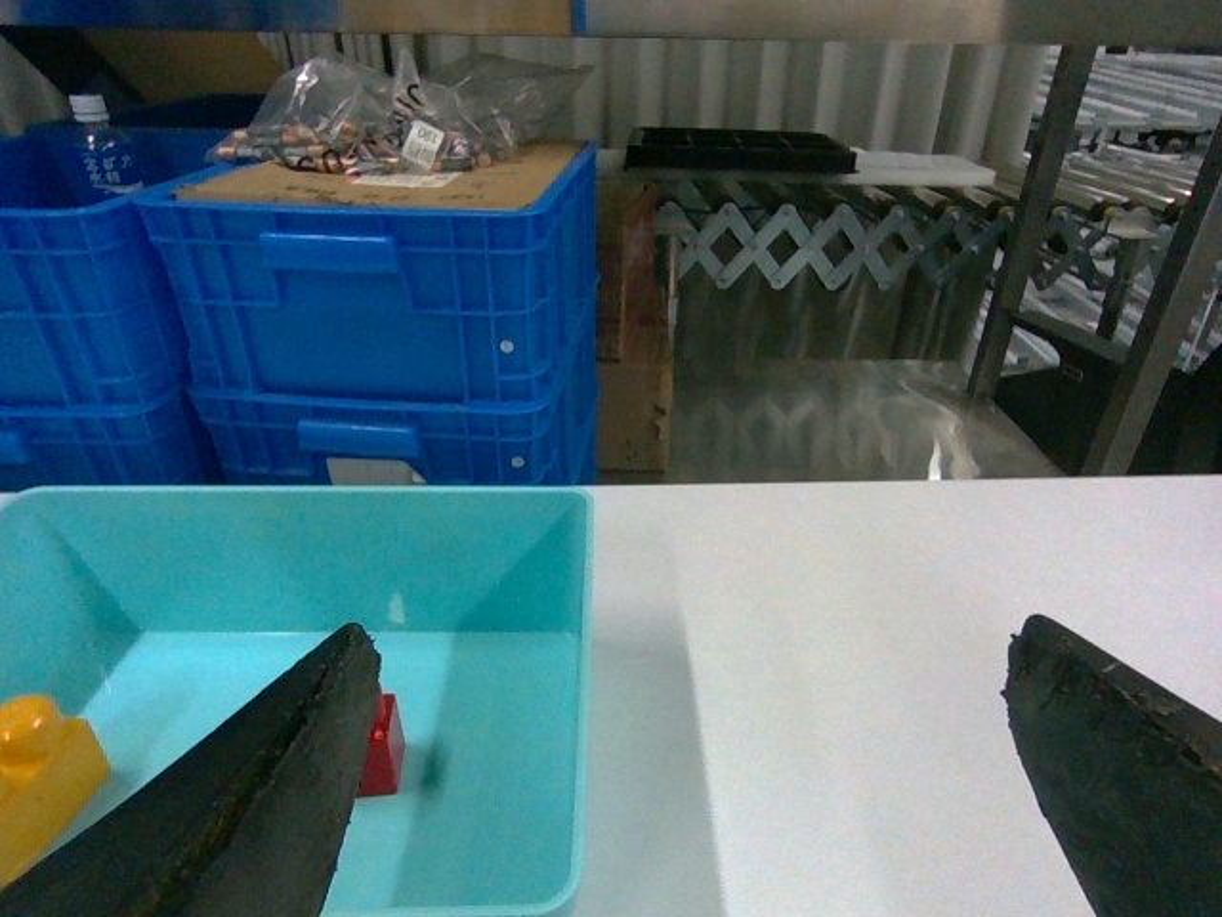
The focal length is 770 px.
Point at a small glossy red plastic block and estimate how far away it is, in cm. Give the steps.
Location: (388, 746)
Endpoints: (377, 795), (396, 700)
Size in the image = √((396 - 377)² + (795 - 700)²) = 97 px
Real size ≈ 4.5 cm
Depth = focal length · real size / size in the image = 770 · 4.5 / 97 = 35.7 cm
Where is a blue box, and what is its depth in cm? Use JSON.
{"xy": [149, 644], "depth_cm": 45.5}
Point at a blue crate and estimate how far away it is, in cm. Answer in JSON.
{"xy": [401, 304], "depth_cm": 60.8}
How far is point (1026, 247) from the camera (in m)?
1.25
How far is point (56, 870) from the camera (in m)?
0.06
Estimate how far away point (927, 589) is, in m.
0.53
